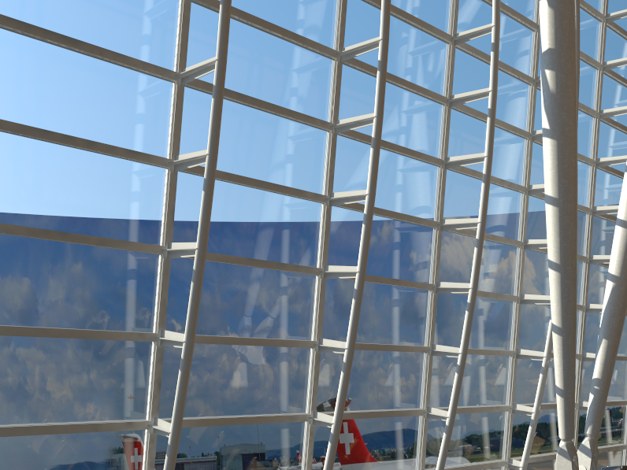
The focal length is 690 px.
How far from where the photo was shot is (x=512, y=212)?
1416 cm

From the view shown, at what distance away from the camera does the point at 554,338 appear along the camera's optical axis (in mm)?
12324

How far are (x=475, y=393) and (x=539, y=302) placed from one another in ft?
7.42

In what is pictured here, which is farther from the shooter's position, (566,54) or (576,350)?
(576,350)

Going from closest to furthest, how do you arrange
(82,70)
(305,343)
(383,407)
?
1. (82,70)
2. (305,343)
3. (383,407)

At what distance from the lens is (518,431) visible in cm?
1413

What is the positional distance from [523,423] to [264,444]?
269 inches

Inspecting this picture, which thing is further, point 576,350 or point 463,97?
point 576,350

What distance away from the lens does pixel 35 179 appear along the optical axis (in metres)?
7.93

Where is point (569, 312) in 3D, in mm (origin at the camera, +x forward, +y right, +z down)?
(12164, 4491, 1373)

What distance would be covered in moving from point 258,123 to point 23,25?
10.9ft

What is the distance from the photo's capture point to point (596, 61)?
1638 cm

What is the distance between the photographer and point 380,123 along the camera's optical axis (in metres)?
10.2

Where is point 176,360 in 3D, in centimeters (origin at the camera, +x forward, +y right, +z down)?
(897, -180, 164)

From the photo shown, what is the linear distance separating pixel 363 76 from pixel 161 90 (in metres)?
3.72

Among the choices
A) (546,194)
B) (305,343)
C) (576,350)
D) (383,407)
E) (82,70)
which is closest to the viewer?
(82,70)

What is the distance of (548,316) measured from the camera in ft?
49.1

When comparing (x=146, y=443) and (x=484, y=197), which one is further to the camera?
(x=484, y=197)

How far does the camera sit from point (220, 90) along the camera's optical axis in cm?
839

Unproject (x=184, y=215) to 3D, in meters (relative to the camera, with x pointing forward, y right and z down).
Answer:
(9.18, -1.69, -0.25)

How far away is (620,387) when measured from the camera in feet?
56.2

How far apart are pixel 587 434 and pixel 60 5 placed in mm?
11376

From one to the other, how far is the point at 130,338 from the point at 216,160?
243 centimetres
